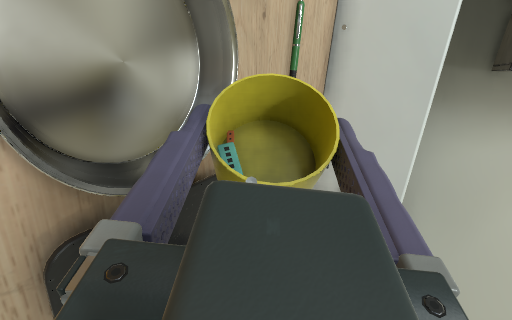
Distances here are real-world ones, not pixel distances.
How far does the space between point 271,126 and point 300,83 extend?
4.5 centimetres

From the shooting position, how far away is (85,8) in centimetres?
13.9

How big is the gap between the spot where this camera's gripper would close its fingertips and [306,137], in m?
0.030

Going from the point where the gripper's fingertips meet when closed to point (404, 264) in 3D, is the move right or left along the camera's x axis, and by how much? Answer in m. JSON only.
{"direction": "right", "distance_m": 0.033}

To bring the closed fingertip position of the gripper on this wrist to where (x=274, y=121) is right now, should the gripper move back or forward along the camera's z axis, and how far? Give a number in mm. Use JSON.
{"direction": "forward", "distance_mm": 23}

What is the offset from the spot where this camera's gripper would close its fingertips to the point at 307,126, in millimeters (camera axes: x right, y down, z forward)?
(24, 1, 7)

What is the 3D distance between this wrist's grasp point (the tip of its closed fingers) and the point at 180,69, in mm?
85

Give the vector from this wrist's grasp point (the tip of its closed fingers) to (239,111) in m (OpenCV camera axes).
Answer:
(-0.020, -0.008, 0.005)

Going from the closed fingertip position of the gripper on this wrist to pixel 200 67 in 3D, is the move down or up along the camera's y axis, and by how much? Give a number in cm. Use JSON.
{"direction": "up", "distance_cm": 5.1}

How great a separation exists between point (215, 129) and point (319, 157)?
66mm

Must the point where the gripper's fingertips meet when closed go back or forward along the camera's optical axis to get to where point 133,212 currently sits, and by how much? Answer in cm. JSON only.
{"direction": "back", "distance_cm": 8.3}

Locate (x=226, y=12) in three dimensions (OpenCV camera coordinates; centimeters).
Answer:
(-2.0, -10.1, 18.5)

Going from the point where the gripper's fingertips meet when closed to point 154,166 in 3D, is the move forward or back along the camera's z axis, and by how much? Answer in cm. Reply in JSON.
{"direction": "back", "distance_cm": 6.1}

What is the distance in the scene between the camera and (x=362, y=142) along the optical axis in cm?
47.2

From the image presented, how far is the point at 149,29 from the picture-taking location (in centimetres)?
17.1

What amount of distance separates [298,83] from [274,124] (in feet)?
0.142

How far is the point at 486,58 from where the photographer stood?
460 mm

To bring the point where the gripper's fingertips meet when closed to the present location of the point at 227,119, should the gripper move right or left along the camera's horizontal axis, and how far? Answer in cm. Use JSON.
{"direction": "left", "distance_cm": 2.7}

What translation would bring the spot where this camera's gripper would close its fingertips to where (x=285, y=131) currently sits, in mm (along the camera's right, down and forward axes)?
(11, 3, 20)

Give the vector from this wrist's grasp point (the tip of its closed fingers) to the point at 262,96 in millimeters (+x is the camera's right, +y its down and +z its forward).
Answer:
(-5, -17, 0)
